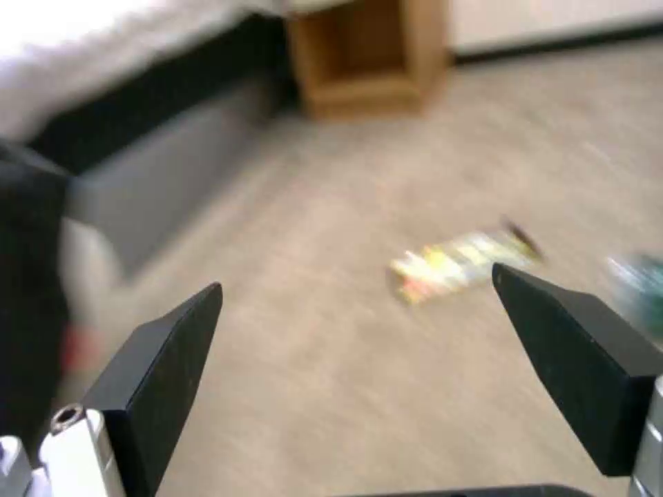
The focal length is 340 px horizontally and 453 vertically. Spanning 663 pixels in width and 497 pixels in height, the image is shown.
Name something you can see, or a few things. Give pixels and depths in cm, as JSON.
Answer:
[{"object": "wrapper", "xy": [462, 262], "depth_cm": 51.2}]

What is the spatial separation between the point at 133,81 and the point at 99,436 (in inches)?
32.59

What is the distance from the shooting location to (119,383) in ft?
0.268

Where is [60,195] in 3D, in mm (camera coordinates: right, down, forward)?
(-271, -37, 338)

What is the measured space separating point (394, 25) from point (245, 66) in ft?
1.662

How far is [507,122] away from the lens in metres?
0.799

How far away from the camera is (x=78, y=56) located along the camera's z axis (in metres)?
0.611

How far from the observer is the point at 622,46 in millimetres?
920

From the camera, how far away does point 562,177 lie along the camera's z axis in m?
0.604

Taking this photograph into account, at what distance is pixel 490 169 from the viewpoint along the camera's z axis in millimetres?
680

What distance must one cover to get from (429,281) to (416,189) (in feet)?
0.761

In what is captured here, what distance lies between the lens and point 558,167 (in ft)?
2.056

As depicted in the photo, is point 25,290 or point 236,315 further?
point 236,315

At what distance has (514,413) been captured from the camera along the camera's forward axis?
13.82 inches

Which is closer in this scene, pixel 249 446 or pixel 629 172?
pixel 249 446

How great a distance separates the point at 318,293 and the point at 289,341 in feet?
0.273

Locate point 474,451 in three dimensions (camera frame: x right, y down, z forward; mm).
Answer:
(143, 154, 336)

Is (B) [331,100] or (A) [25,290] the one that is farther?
(B) [331,100]
